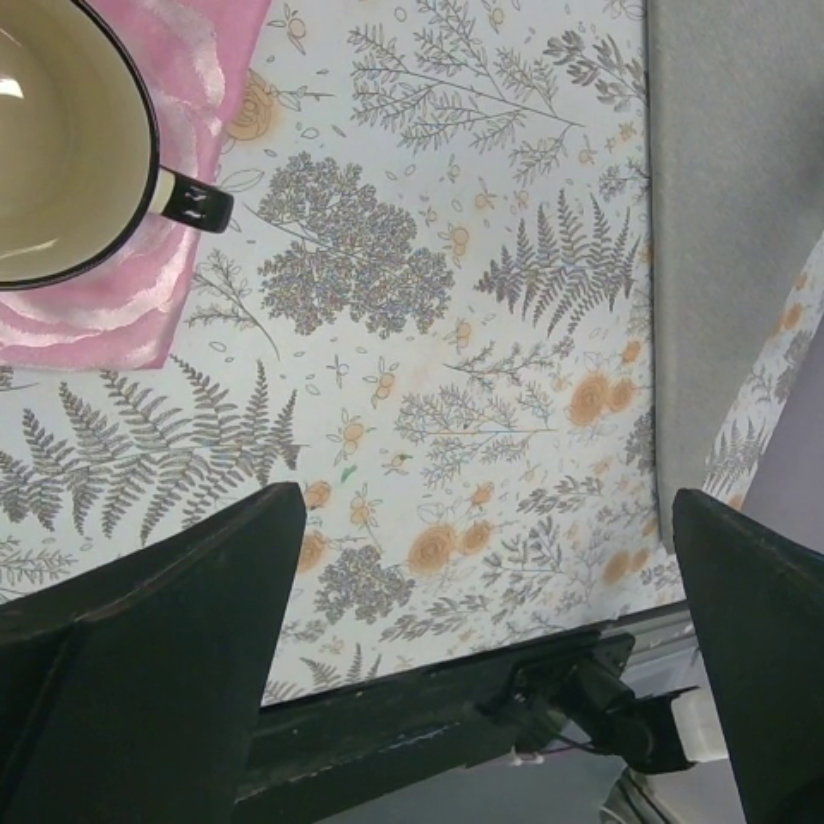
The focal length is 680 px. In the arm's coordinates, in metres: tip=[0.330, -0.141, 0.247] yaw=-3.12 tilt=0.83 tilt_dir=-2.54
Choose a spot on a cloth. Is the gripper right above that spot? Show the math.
Cloth: at (110, 318)
Where the gripper would land: (162, 298)
Gap right in the picture ~ -0.021 m
Gap up in the picture ~ -0.005 m
Picture right, in the arm's axes = (cos(yaw), sin(yaw)) = (cos(-3.12), sin(-3.12)) = (-1.000, -0.022)
Picture up, in the arm's axes = (-sin(yaw), cos(yaw)) = (0.022, -1.000)
Move = gap right * picture right + gap up * picture up = -0.021 * (-1.000, -0.022) + (-0.005) * (0.022, -1.000) = (0.021, 0.005) m
Target = tip + move = (0.330, -0.141) + (0.021, 0.005) = (0.351, -0.136) m
Length of the move = sqrt(0.021**2 + 0.005**2) = 0.022 m
Lined up (within 0.02 m)? 0.022 >= 0.02, so no
